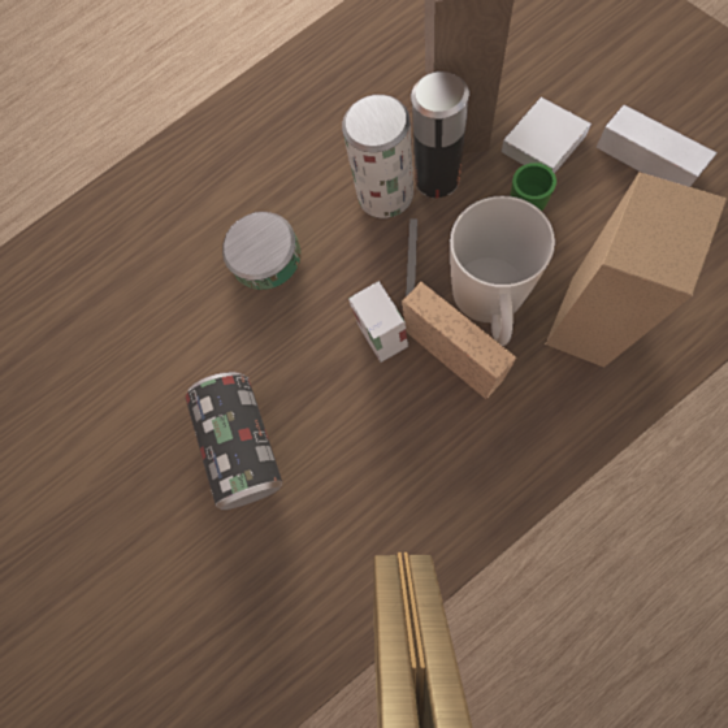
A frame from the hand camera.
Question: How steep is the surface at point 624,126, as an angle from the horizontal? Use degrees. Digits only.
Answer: 0

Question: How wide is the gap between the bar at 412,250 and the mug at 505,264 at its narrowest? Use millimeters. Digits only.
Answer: 41

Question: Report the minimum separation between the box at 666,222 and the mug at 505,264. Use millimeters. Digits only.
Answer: 32

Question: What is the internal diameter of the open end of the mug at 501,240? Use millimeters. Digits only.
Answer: 87

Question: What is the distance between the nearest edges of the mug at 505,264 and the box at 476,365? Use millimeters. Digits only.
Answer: 11

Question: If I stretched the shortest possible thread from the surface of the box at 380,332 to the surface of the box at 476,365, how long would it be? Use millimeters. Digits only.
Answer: 7

